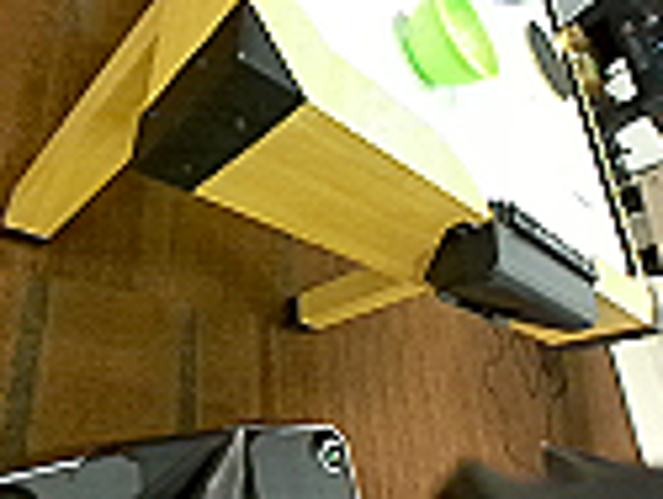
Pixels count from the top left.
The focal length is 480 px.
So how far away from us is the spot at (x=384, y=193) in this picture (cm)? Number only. 39.5
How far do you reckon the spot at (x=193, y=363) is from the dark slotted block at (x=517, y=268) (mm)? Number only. 798
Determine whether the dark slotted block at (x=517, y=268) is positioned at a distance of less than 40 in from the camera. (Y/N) Y
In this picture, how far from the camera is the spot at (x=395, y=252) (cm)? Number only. 49.6
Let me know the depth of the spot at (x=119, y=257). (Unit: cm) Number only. 100.0
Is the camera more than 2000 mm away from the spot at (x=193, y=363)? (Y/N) N
